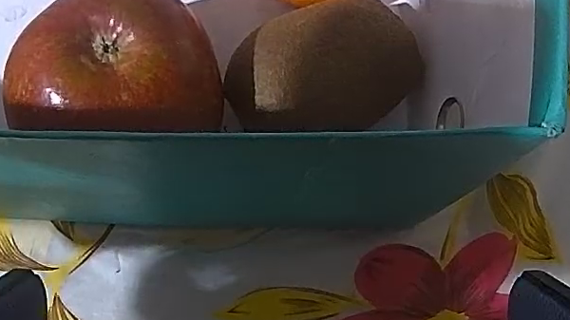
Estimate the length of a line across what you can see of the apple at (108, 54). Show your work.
True size: about 6.2 cm
Edge pixels: (9, 54), (215, 56)
Size in pixels = sqrt((215 - 9)^2 + (56 - 54)^2) = 206 px
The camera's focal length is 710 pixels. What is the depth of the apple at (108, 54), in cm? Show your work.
Distance = focal length * true size / size in pixels = 710 * 6.2 / 206 = 21.4 cm
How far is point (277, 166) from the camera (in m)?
0.158
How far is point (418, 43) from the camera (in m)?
0.252
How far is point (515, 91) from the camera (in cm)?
17.4
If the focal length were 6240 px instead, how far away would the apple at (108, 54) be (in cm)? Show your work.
Distance = focal length * true size / size in pixels = 6240 * 6.2 / 206 = 187.8 cm
